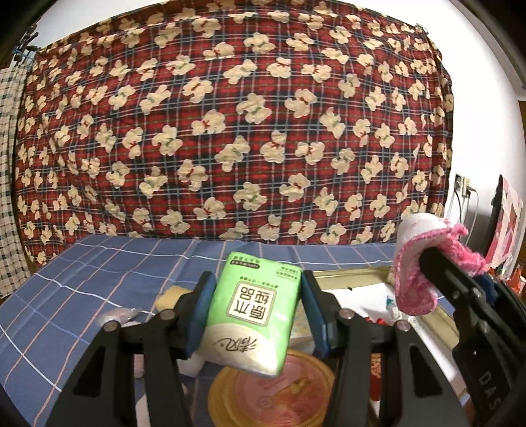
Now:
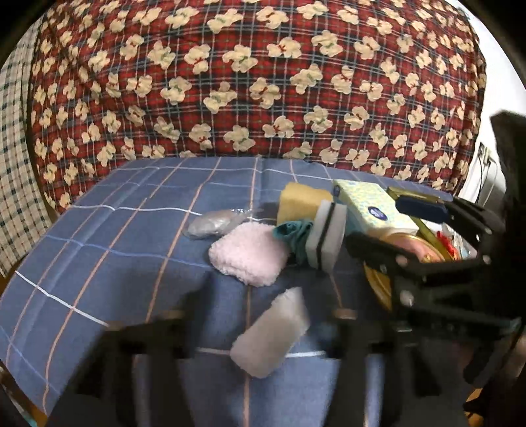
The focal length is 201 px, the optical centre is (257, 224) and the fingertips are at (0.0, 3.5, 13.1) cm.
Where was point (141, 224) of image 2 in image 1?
[73, 304]
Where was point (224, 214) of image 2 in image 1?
[117, 312]
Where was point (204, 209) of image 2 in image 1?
[120, 299]
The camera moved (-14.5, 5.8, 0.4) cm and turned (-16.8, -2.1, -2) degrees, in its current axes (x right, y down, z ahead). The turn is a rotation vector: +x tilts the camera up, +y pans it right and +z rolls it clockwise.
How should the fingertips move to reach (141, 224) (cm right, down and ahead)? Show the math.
Same point in image 1: (73, 304)
Lens distortion: too large to triangulate
Estimated depth ~ 24.5 cm
Right of the camera ~ -16.0 cm
Down from the camera ~ -0.1 cm
From the fingertips = (right, down, depth) - fingertips = (-16.0, -0.1, 24.5) - (0.0, 3.5, 13.1) = (-16.0, -3.6, 11.4) cm
Between the fingers? no
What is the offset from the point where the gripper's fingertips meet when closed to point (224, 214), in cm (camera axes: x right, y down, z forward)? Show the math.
Same point in image 1: (117, 312)
Lens distortion: too large to triangulate
Estimated depth ~ 22.6 cm
Right of the camera = (x - centre x) * depth / focal length = (224 - 257) * 22.6 / 201 = -3.7 cm
Down from the camera = (y - centre y) * depth / focal length = (214 - 224) * 22.6 / 201 = -1.1 cm
From the fingertips = (right, down, depth) - fingertips = (-3.7, -1.1, 22.6) - (0.0, 3.5, 13.1) = (-3.7, -4.6, 9.5) cm
Between the fingers? no
